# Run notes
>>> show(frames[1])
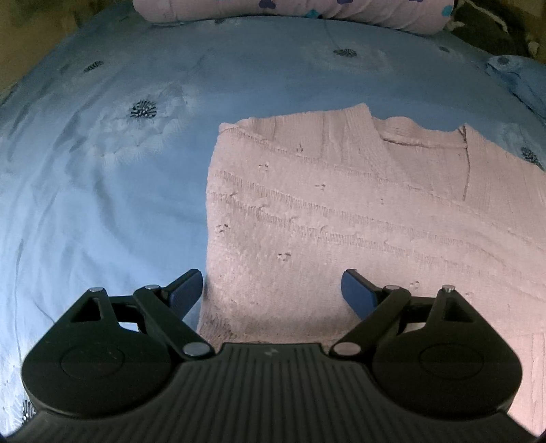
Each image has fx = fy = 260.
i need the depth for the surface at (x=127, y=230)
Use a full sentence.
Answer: The distance from the camera to the surface at (x=127, y=230) comes out to 21.0 centimetres.
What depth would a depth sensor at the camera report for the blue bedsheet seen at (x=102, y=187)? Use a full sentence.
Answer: In camera coordinates, the blue bedsheet seen at (x=102, y=187) has a depth of 23.8 centimetres.
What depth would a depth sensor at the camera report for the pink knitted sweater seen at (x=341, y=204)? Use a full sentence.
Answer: Seen from the camera, the pink knitted sweater seen at (x=341, y=204) lies at a depth of 20.1 centimetres.
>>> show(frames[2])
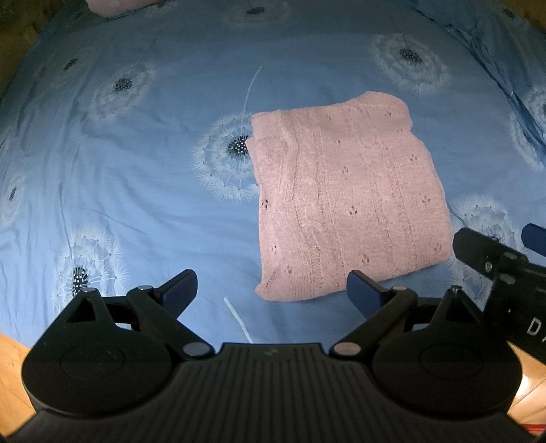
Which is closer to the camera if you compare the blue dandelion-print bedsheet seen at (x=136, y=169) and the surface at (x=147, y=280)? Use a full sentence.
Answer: Between the blue dandelion-print bedsheet seen at (x=136, y=169) and the surface at (x=147, y=280), the one more in the foreground is the surface at (x=147, y=280).
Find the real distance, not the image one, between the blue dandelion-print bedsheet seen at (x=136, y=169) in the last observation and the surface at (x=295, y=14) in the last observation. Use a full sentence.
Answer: The blue dandelion-print bedsheet seen at (x=136, y=169) in the last observation and the surface at (x=295, y=14) in the last observation sit about 49.3 centimetres from each other.
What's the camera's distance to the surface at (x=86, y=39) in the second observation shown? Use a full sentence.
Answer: The estimated depth of the surface at (x=86, y=39) in the second observation shown from the camera is 56.8 centimetres.
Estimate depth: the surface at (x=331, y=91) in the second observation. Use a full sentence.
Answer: The z-distance from the camera to the surface at (x=331, y=91) in the second observation is 36.5 centimetres.
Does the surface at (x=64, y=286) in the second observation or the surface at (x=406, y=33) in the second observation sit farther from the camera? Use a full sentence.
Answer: Of the surface at (x=64, y=286) in the second observation and the surface at (x=406, y=33) in the second observation, the one sitting further away is the surface at (x=406, y=33) in the second observation.
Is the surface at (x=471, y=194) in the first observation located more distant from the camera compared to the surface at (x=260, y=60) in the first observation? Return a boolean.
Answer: False
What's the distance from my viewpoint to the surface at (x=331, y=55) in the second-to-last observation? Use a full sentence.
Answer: Measured from the camera, the surface at (x=331, y=55) in the second-to-last observation is 36.4 centimetres away.
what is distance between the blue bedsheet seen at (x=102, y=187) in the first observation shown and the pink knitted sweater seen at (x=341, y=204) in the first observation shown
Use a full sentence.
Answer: Going straight from the blue bedsheet seen at (x=102, y=187) in the first observation shown to the pink knitted sweater seen at (x=341, y=204) in the first observation shown covers 24.4 centimetres.
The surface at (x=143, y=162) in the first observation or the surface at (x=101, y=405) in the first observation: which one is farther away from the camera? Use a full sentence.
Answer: Measured from the camera, the farther of the surface at (x=143, y=162) in the first observation and the surface at (x=101, y=405) in the first observation is the surface at (x=143, y=162) in the first observation.
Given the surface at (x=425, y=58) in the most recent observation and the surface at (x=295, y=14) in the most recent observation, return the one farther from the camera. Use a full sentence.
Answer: Of the pair the surface at (x=425, y=58) in the most recent observation and the surface at (x=295, y=14) in the most recent observation, the one farther out is the surface at (x=295, y=14) in the most recent observation.
